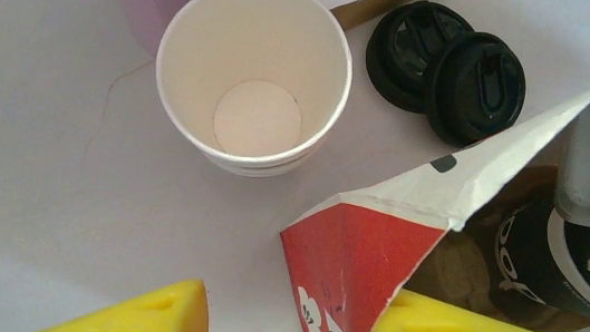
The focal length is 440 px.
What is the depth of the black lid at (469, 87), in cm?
33.7
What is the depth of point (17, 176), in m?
0.330
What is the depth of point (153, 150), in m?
0.339
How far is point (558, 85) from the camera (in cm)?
36.5
